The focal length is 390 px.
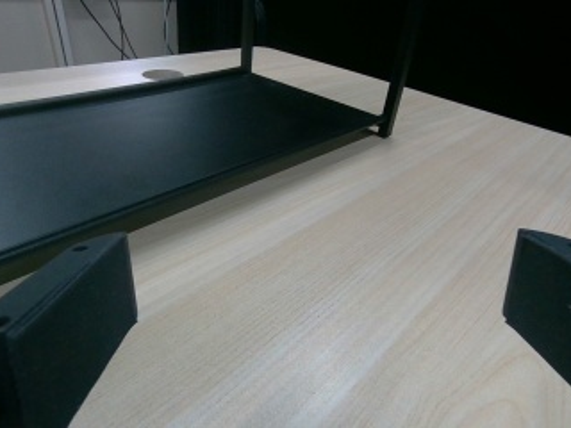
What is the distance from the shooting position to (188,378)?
0.487 feet

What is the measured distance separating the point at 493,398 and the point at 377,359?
47 mm

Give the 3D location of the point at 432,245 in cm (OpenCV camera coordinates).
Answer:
(8.8, 1.9, 23.0)

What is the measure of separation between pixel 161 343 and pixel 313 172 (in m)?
0.169

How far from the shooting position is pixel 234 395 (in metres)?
0.145

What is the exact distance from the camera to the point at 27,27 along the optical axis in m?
1.327

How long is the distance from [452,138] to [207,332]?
30.8cm

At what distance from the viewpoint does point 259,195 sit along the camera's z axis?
25.6 cm

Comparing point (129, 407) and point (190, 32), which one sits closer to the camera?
point (129, 407)

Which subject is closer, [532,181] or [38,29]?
[532,181]

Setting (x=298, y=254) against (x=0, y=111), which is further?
(x=0, y=111)

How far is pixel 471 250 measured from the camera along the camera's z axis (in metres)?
0.228

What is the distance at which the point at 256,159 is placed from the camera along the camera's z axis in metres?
0.259

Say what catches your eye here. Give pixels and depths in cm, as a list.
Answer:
- black metal shelf (88, 168): 24.1 cm

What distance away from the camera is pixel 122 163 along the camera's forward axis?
0.816 ft

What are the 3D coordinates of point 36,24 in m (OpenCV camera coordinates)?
(-0.865, -0.660, 1.339)

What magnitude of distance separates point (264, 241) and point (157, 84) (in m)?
0.228

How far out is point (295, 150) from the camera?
277mm
